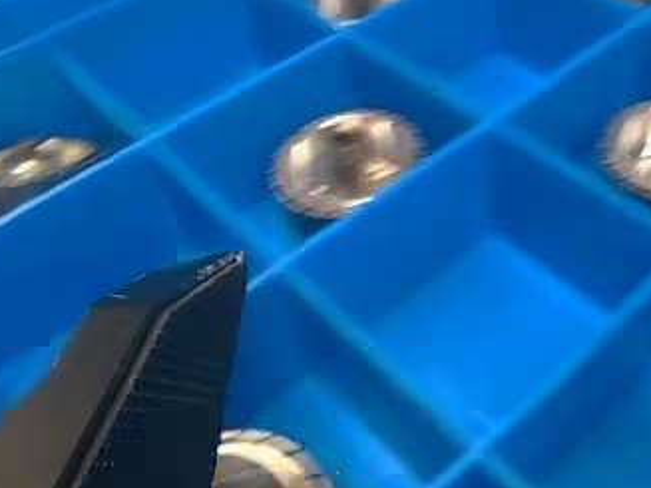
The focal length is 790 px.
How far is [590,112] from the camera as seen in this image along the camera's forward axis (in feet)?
0.620

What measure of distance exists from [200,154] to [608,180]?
96 millimetres

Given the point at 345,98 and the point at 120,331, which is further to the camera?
the point at 345,98

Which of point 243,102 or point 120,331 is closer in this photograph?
point 120,331

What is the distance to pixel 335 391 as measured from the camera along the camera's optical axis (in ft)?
0.551

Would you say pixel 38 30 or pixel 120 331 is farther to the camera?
pixel 38 30

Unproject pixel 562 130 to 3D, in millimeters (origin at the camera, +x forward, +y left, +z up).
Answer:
(186, -58, 28)

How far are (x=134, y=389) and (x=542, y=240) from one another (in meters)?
0.129

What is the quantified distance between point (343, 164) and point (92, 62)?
7.0 cm

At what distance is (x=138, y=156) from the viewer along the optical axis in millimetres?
178

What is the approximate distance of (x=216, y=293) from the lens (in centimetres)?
9.2

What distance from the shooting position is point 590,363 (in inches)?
5.43

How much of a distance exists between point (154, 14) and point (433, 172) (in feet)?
0.297

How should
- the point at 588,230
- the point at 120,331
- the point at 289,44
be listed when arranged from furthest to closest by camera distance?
the point at 289,44 → the point at 588,230 → the point at 120,331

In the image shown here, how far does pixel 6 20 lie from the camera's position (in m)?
0.192

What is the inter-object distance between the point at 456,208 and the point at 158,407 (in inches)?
4.59

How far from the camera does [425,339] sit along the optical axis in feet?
0.596

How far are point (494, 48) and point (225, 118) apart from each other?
8.5 centimetres

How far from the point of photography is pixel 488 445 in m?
0.128

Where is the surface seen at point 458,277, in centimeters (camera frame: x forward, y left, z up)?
(19.0, -3.2, -0.8)

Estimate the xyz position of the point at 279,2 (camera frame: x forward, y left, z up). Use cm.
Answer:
(21.3, 1.2, 6.5)

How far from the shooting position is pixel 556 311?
18.0 cm

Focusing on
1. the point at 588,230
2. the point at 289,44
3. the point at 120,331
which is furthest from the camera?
the point at 289,44
